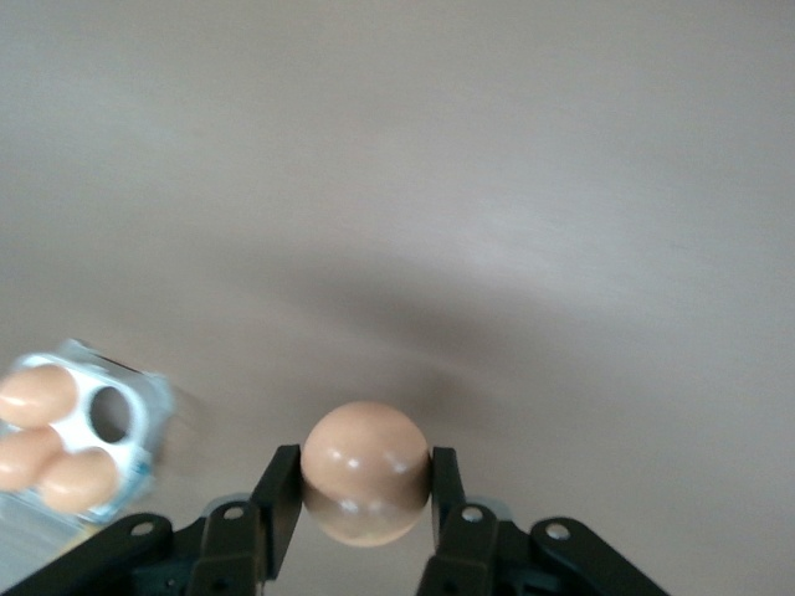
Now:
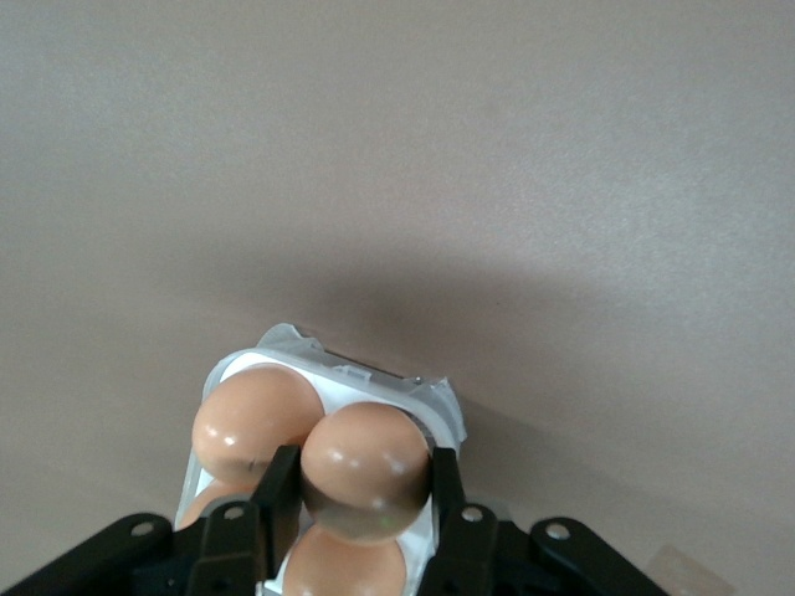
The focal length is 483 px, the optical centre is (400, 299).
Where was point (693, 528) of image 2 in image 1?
hidden
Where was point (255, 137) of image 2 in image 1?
[62, 230]
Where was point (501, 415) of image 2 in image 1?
[192, 397]
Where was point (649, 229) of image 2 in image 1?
[263, 297]
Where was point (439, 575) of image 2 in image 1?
on the gripper
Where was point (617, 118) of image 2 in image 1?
[247, 237]
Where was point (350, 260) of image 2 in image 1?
[114, 306]
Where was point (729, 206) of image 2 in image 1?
[300, 287]
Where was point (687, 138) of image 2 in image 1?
[280, 250]
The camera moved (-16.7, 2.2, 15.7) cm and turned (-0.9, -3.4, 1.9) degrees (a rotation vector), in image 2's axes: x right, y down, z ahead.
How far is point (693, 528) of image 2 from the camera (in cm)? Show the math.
In image 1: hidden, so can't triangulate
Depth by eye ≈ 18.4 cm
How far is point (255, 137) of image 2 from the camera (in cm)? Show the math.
In image 1: (62, 230)
Lens distortion: small
With the camera's turn undone = (62, 230) rotated by (0.9, 3.4, -1.9) degrees = (100, 235)
Disparity in x = 100 - 255 = -155 px
Pixels from centre = 100 - 400 = -300 px
Depth = (focal length × move right - pixels from centre × move ahead) / disparity = (483 × (-16.7) - (-300) × 15.7) / (-155) = (-8066.1 - (-4710)) / (-155) = -3356.1 / (-155) = 21.7 cm
